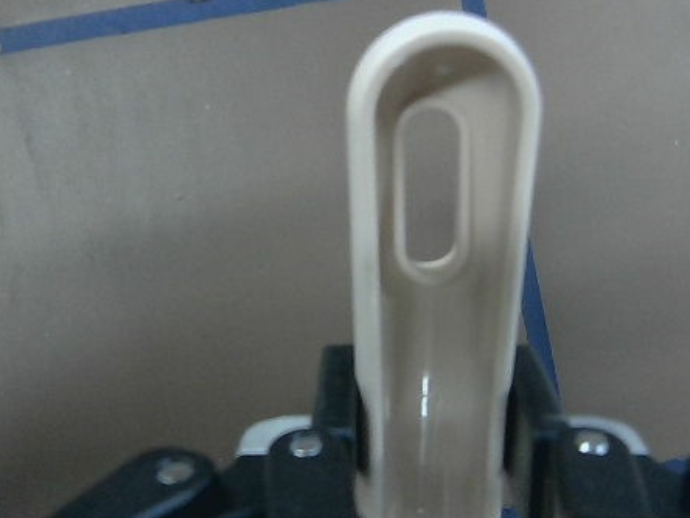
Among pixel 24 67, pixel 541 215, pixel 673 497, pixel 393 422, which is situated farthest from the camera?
pixel 541 215

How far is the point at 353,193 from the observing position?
0.125m

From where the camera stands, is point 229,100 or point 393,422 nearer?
point 393,422

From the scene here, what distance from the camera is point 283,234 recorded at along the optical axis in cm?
29.7

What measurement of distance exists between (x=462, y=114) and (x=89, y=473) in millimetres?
232

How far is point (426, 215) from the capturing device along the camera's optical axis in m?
0.303

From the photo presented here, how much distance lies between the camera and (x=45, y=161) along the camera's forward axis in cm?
28.6

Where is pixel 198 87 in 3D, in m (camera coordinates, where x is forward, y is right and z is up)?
(0.291, -0.059, 0.069)

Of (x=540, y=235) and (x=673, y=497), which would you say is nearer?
(x=673, y=497)

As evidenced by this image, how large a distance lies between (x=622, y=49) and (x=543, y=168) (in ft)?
0.213

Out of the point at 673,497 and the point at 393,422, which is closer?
the point at 673,497

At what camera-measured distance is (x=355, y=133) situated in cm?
12.0

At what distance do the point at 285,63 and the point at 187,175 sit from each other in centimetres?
6.1

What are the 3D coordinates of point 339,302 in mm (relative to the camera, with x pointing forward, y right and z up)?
(301, -2, -18)

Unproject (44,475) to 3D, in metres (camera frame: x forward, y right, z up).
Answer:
(0.292, -0.118, -0.085)

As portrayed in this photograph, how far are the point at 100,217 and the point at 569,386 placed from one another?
21.0 cm

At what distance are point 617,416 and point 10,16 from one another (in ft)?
0.991

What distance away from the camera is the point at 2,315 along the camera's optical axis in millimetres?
288

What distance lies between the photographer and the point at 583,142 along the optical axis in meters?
0.309

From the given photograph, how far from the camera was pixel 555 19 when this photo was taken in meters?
0.305

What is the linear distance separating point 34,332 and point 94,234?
4.4 centimetres

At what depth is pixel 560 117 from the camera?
0.308 metres

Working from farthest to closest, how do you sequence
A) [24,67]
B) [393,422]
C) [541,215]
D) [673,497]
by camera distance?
[541,215]
[24,67]
[393,422]
[673,497]
